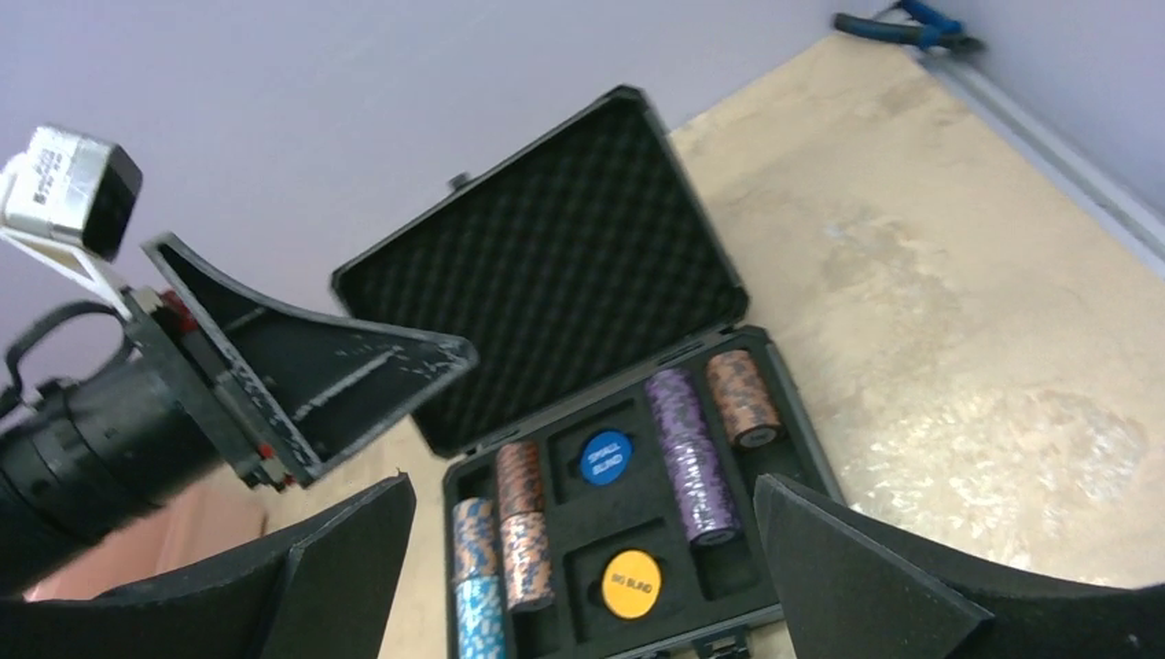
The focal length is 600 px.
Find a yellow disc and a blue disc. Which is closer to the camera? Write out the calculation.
Yellow disc: pixel (632, 580), depth ~ 44.9 cm
Blue disc: pixel (605, 460), depth ~ 51.2 cm
Comparison: 44.9 < 51.2
Answer: yellow disc
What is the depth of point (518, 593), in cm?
45.3
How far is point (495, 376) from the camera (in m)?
0.565
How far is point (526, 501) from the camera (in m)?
0.495
